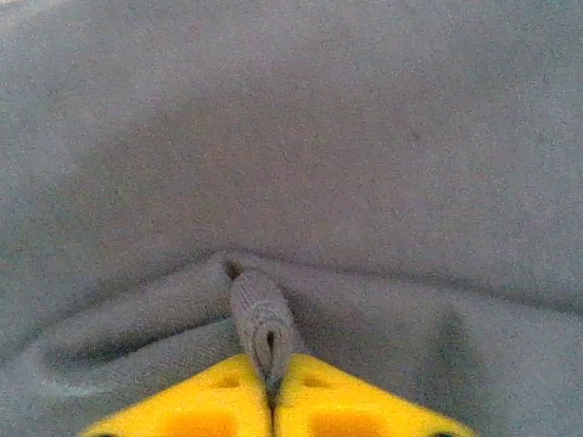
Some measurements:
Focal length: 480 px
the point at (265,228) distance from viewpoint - 11 centimetres
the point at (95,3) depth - 10 centimetres
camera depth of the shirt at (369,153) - 11 centimetres
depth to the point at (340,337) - 11 centimetres
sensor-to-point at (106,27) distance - 10 centimetres
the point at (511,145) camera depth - 12 centimetres
